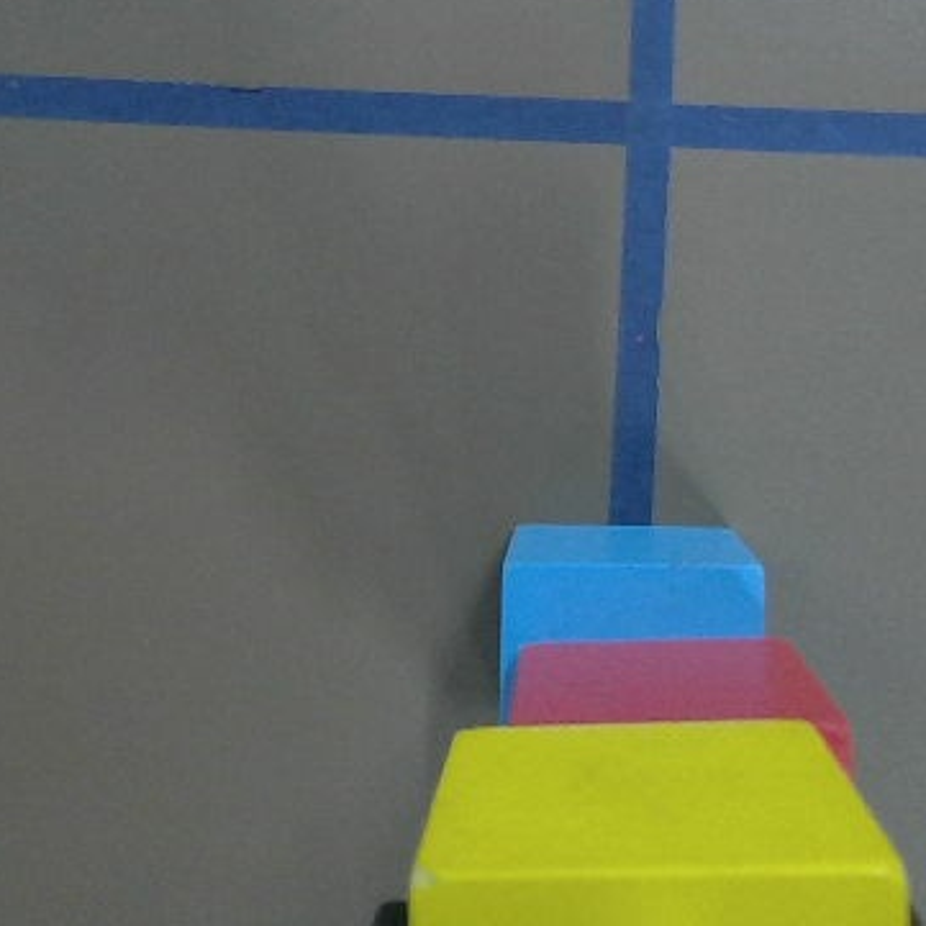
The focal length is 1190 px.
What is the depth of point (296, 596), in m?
0.271
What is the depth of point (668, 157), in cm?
27.0
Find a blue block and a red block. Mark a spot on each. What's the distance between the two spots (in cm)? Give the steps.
Blue block: pixel (578, 580), depth ~ 21.8 cm
Red block: pixel (619, 681), depth ~ 19.9 cm
Gap across the image ~ 1.4 cm
Depth gap = 21.8 - 19.9 = 1.9 cm
Distance = sqrt(gap across the image**2 + depth gap**2) = sqrt(1.4**2 + 1.9**2) = 2.4 cm
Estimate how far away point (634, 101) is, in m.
0.271
